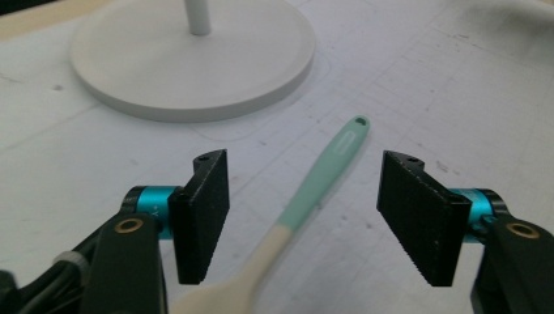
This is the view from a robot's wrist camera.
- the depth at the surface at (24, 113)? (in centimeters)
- Its depth is about 19.4 centimeters.
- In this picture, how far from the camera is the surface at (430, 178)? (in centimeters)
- 8.2 centimeters.
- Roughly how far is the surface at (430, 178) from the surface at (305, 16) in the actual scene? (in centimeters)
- Roughly 27.8 centimeters.
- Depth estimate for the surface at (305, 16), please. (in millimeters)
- Around 309 millimeters.
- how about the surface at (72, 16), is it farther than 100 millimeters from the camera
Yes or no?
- Yes.
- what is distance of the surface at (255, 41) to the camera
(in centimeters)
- Roughly 24.9 centimeters from the viewpoint.
